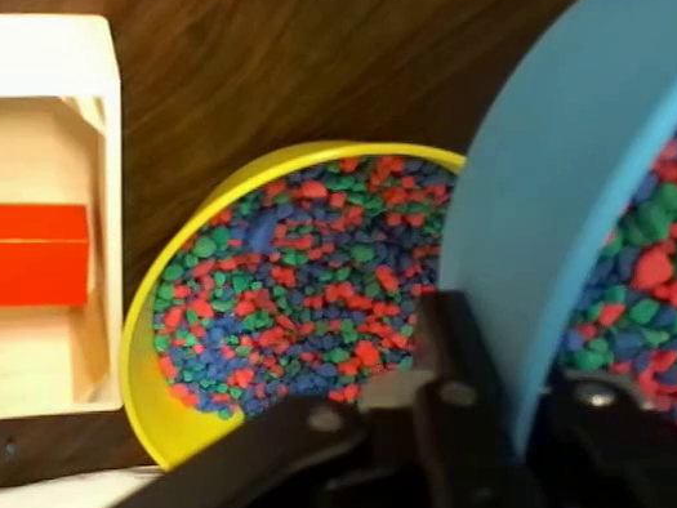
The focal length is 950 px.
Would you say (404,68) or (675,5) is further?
(404,68)

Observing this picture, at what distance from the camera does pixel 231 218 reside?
346 mm

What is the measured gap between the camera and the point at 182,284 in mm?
361

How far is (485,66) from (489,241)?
248 mm

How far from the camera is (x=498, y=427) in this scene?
0.120 metres

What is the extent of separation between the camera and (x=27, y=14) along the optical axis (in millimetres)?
327

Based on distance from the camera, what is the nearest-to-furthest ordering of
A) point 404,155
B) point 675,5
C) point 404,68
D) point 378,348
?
1. point 675,5
2. point 404,155
3. point 404,68
4. point 378,348

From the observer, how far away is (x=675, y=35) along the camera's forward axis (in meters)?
0.126

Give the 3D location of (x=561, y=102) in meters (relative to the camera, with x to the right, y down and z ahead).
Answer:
(0.034, -0.023, 0.147)

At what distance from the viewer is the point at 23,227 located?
0.347 m

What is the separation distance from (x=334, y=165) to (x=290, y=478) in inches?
9.60

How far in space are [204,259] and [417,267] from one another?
0.090m

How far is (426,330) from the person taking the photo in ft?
0.515

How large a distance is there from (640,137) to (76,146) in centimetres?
27.3

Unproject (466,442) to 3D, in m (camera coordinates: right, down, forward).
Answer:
(0.015, 0.023, 0.114)

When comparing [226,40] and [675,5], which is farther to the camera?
[226,40]

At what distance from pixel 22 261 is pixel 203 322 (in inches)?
2.98

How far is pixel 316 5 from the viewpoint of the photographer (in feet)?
1.166

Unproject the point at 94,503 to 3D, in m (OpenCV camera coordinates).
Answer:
(-0.117, 0.120, 0.450)

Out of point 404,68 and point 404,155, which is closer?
point 404,155

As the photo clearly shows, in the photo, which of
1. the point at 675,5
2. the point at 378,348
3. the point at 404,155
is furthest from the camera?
the point at 378,348

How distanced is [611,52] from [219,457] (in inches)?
3.20

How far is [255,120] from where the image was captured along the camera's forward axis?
1.226 feet
